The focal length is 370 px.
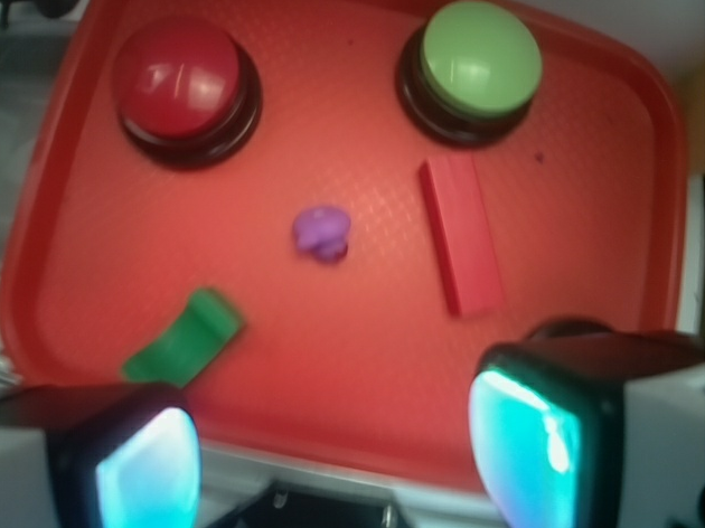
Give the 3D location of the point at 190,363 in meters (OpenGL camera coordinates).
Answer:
(-0.084, -0.052, -0.187)

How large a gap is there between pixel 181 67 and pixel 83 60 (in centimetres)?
7.8

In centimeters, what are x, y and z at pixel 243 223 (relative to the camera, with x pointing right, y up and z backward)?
(-6.4, 2.4, -21.6)

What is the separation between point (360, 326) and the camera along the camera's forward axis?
8.56 inches

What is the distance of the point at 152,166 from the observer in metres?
0.214

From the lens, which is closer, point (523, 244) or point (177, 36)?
point (177, 36)

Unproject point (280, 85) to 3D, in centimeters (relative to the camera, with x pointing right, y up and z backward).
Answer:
(-4.5, 11.2, -22.8)

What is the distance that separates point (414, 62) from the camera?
0.214 metres

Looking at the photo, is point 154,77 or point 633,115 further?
point 633,115

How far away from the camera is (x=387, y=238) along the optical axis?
225 mm

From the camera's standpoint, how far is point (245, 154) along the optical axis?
0.221 m

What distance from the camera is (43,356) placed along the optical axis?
0.195 m

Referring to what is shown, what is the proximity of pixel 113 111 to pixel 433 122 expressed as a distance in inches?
7.73

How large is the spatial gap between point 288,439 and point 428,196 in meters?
0.162

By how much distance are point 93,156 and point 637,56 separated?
1.213ft

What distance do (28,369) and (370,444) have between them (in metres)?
0.203

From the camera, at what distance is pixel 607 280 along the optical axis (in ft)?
0.784

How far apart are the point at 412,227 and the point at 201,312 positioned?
130 mm

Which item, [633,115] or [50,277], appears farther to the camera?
[633,115]

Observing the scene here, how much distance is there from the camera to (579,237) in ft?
0.785

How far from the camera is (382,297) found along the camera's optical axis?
0.221m
